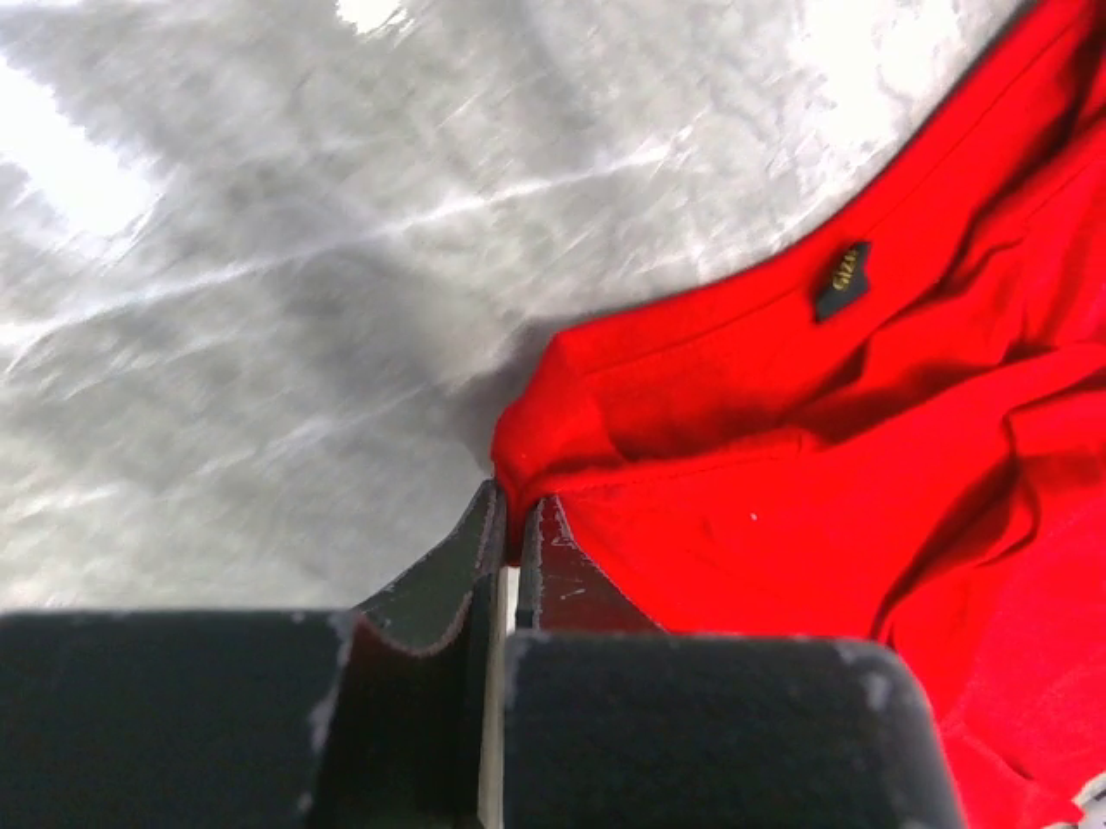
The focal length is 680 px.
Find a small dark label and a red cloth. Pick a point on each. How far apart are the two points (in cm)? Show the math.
Small dark label: pixel (847, 285), depth: about 17.2 cm
Red cloth: pixel (882, 470), depth: about 20.5 cm
Gap across the image: about 5.6 cm
Depth gap = 20.5 - 17.2 = 3.3 cm
Total distance = sqrt(gap across the image^2 + depth gap^2) = sqrt(5.6^2 + 3.3^2) = 6.5 cm
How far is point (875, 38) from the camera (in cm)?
14.6
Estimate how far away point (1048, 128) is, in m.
0.172
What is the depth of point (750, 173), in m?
0.151
